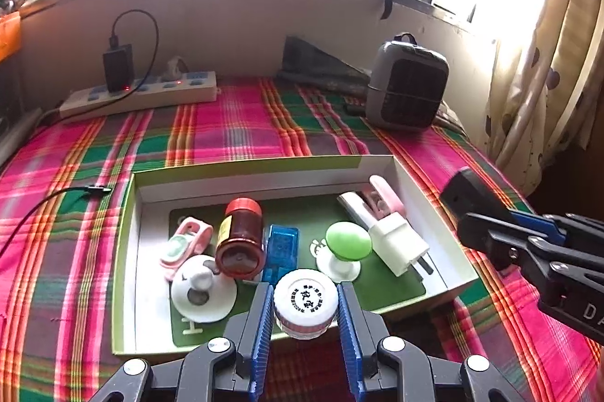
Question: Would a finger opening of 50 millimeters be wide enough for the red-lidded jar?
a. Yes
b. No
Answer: a

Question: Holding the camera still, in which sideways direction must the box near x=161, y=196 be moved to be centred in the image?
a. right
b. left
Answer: a

